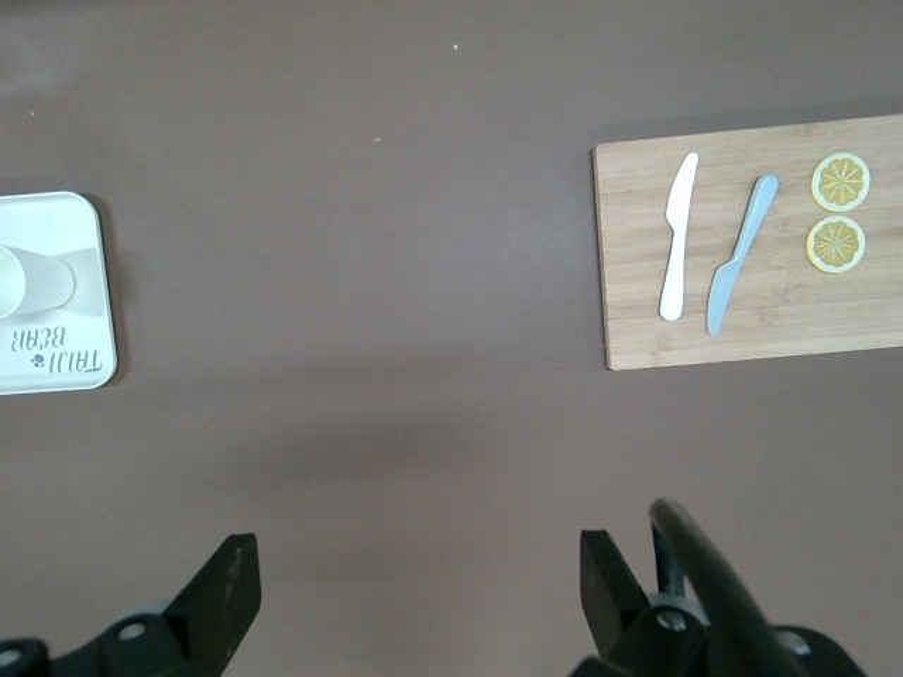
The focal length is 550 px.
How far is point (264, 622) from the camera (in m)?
0.642
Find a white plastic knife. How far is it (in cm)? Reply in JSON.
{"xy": [682, 189], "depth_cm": 56.1}
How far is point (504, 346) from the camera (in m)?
0.600
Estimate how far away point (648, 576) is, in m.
0.613
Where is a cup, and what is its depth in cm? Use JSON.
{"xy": [35, 281], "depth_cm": 54.9}
